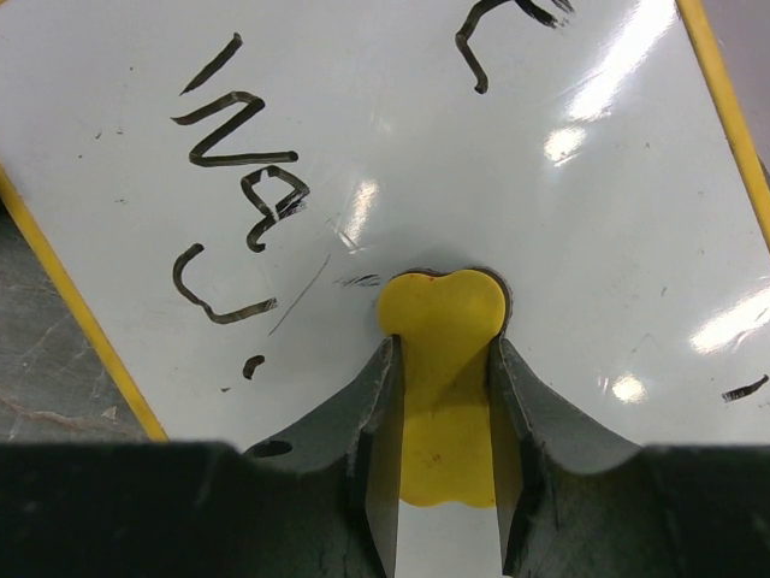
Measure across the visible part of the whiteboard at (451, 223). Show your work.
Physical size ≈ 22.1 cm
Endpoints: (35, 223), (758, 223)
Apparent size = 758 - 35 = 723 px
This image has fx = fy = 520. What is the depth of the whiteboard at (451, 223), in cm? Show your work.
Depth = focal length * physical size / apparent size = 520 * 22.1 / 723 = 15.9 cm
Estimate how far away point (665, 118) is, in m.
0.15
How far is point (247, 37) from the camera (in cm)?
14.8
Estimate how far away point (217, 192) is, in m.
0.16
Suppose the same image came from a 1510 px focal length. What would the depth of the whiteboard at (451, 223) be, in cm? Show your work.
Depth = focal length * physical size / apparent size = 1510 * 22.1 / 723 = 46.2 cm
